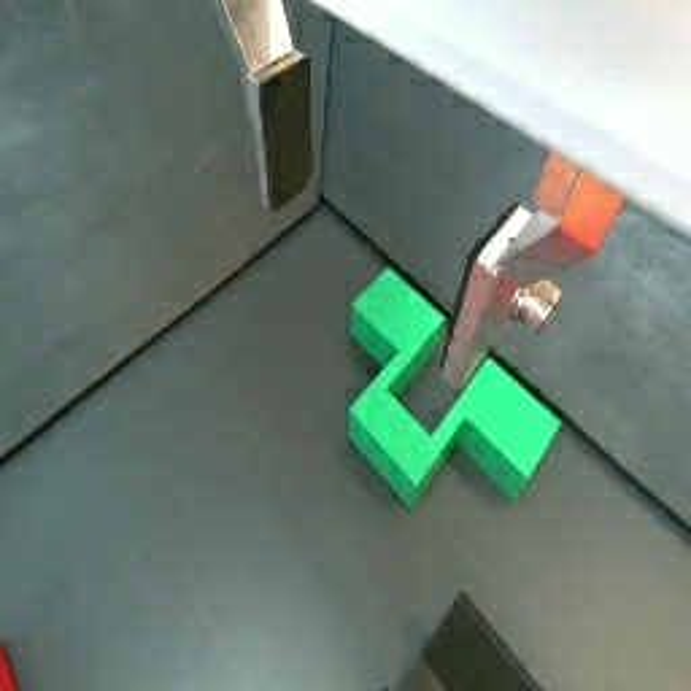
checking depth order, point (576, 230) or point (581, 363) nearer the camera? Answer in JSON.

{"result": "point (576, 230)"}

Can you see whether point (619, 136) or point (498, 417) is farther from the camera? Answer in JSON.

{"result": "point (498, 417)"}

How far are point (581, 363) and point (171, 66) from each other in mm? Answer in JSON.

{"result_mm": 372}

Camera distance of point (95, 130) in mm? Answer in JSON.

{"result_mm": 323}

